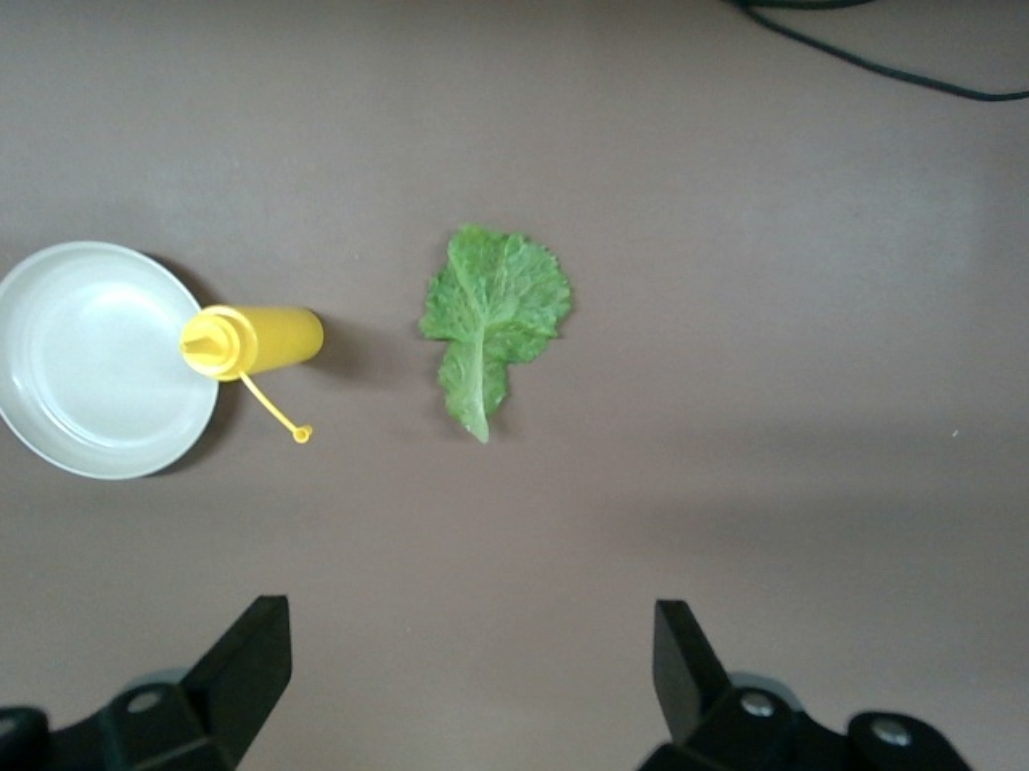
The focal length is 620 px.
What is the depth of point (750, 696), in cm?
10.6
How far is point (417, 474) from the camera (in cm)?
55.0
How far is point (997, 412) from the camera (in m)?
0.534
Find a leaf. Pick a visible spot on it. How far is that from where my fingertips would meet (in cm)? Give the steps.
Where the fingertips would meet: at (477, 614), depth ~ 16.4 cm
Leaf: at (499, 301), depth ~ 50.7 cm
Ahead = object depth - fingertip depth = 50.7 - 16.4 = 34.3 cm
Right of the fingertips ~ -0.5 cm
Down from the fingertips ~ -13.1 cm
Total distance = sqrt(ahead**2 + right**2 + down**2) = sqrt(34.3**2 + (-0.5)**2 + (-13.1)**2) = 36.7 cm
